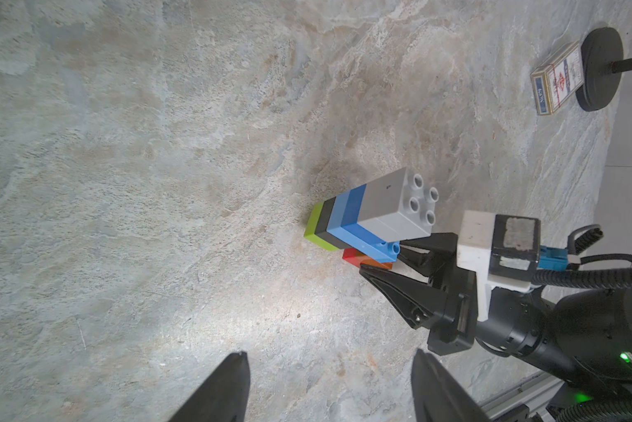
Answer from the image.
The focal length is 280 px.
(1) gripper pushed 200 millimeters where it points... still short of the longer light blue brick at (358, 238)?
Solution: No
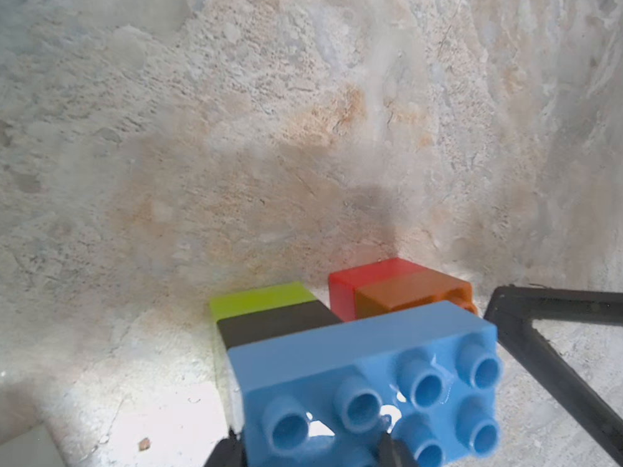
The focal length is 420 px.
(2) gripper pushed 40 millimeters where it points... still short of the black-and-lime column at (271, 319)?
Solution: No
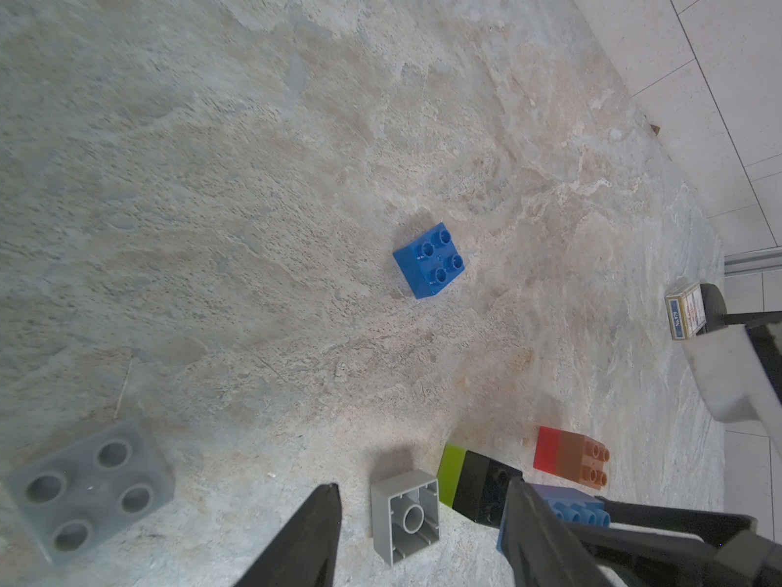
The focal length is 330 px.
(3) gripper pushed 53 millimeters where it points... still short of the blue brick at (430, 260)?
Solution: Yes
